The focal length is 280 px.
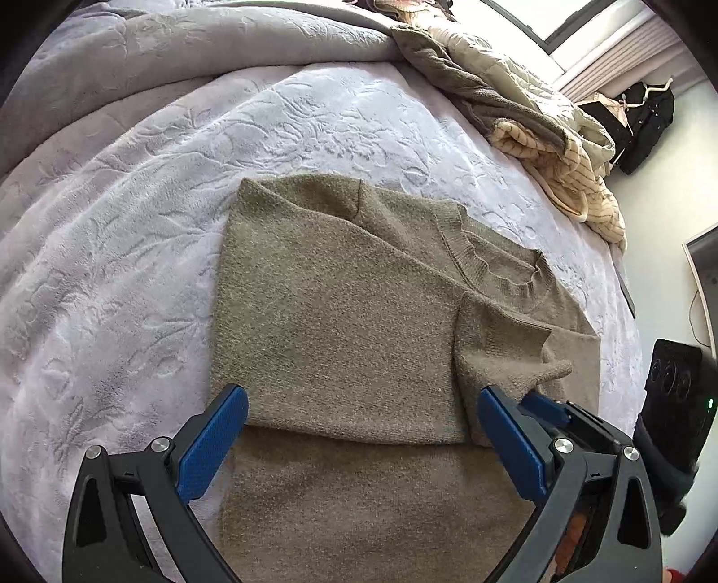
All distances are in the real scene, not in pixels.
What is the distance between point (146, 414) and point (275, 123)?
26.1 cm

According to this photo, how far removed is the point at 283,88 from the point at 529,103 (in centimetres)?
46.1

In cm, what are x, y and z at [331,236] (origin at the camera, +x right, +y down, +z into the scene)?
(-2.0, -4.8, 19.3)

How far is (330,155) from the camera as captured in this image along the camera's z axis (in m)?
0.229

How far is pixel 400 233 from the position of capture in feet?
0.745

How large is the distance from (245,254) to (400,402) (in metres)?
0.140

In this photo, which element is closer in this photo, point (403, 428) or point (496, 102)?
point (403, 428)

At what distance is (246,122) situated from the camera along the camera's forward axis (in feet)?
0.662

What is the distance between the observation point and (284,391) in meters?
0.148

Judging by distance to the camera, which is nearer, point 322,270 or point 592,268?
point 322,270

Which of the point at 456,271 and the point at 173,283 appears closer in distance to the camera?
the point at 173,283

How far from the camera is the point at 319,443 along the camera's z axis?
151mm

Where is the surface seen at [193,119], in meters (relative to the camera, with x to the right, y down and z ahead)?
(-0.156, -0.173, 0.182)

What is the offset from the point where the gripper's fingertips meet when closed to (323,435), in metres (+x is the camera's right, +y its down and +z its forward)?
(-0.021, 0.043, 0.019)

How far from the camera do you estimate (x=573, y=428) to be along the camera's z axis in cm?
13.0

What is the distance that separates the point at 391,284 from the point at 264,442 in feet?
0.458

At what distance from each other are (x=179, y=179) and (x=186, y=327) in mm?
115

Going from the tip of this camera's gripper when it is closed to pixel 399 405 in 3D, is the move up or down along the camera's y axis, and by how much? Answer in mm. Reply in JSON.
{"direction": "down", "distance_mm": 33}

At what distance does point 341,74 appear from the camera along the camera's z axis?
11.59 inches

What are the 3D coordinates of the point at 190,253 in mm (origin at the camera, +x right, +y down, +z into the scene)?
(-111, -33, 156)

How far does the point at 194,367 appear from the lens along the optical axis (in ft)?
0.456

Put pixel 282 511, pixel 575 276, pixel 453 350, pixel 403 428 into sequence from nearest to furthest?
pixel 282 511 → pixel 403 428 → pixel 453 350 → pixel 575 276

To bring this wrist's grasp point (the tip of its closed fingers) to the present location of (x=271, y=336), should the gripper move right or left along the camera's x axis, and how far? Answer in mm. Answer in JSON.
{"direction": "left", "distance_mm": 51}

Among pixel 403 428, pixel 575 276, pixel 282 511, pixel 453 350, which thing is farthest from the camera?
pixel 575 276

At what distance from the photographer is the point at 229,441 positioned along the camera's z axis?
0.086 metres

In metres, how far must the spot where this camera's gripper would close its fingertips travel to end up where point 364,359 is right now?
0.045
